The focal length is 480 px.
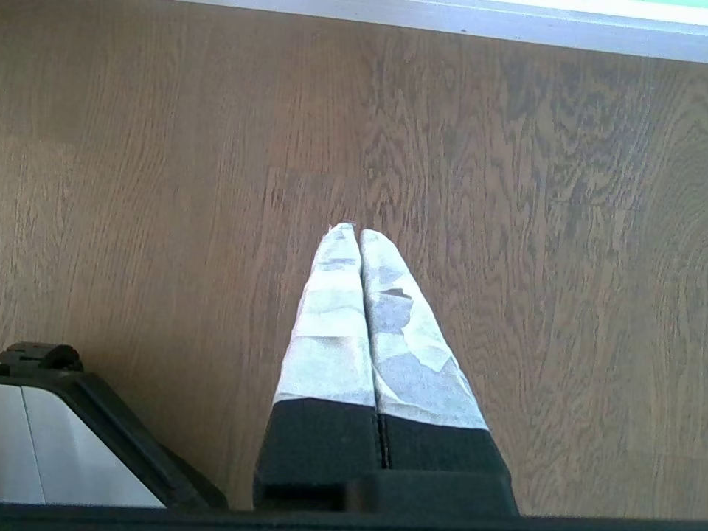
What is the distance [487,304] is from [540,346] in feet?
0.32

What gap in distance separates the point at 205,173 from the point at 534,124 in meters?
0.50

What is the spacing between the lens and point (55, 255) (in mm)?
628

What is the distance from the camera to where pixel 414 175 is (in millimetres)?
711

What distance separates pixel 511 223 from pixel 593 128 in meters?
0.20

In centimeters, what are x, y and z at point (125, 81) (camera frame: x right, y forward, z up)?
(-33.5, 66.1, 26.9)

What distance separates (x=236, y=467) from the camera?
2.046 feet

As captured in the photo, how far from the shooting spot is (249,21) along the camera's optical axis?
2.287 feet

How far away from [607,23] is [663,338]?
0.47 metres

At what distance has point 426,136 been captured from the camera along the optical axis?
720 millimetres

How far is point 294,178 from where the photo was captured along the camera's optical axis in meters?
0.68

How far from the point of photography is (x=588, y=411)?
0.69 m

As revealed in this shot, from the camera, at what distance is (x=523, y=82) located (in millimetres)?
750

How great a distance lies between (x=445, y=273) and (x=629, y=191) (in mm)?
314

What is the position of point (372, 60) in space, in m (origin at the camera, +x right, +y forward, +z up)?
(0.025, 0.718, 0.309)

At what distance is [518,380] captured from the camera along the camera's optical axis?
0.69 m

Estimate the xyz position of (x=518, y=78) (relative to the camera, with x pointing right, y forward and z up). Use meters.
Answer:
(0.251, 0.750, 0.287)

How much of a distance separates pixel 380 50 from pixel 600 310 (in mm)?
503
